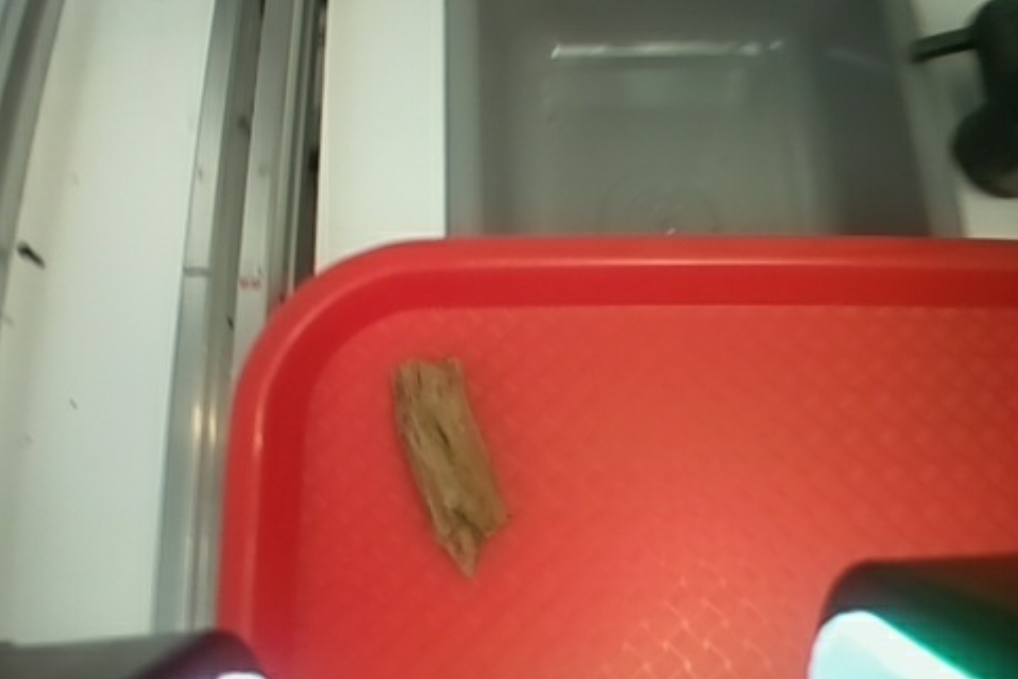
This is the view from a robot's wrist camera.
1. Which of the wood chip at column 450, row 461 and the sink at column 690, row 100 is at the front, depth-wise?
The wood chip
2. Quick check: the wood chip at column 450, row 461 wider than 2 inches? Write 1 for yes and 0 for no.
0
